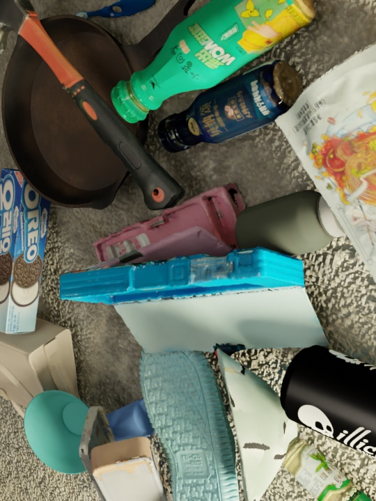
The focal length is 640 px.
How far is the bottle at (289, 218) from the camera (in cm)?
62.1
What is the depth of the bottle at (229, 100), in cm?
64.6
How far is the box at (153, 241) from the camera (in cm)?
73.1
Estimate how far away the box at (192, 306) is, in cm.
67.3
